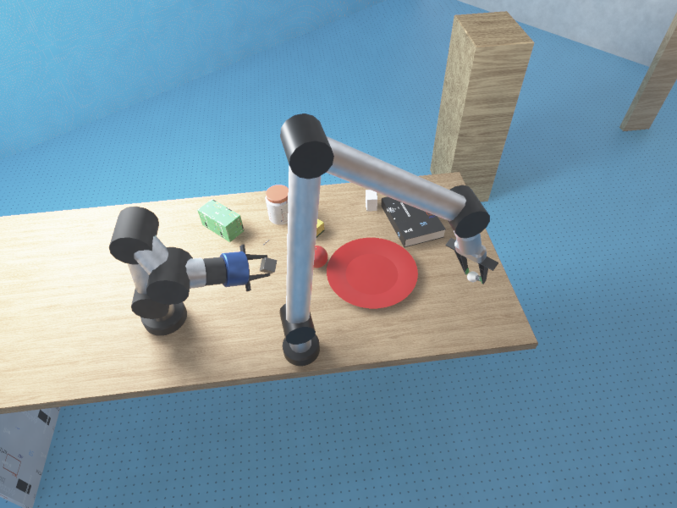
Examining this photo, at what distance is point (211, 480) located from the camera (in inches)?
67.58

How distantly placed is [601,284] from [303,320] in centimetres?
179.8

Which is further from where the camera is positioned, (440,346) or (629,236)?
(629,236)

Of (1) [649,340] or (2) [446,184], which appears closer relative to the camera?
(2) [446,184]

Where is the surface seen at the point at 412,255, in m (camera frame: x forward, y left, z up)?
(1.413, -0.223, -0.004)

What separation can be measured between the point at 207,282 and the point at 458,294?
26.86 inches

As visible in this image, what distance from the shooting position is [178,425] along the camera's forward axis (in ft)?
6.081

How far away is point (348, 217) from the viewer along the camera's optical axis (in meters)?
1.527

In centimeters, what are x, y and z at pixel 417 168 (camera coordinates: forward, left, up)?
(286.8, -48.5, 52.6)

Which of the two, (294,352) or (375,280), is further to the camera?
(375,280)

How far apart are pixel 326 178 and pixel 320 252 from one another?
1543mm

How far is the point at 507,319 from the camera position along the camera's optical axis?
4.120 feet

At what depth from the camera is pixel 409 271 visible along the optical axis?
135.6 cm

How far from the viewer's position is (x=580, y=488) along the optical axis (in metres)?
1.671

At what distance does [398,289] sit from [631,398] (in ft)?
4.116

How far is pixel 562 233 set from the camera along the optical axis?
8.150 feet

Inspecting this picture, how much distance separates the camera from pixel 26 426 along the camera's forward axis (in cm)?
168.5
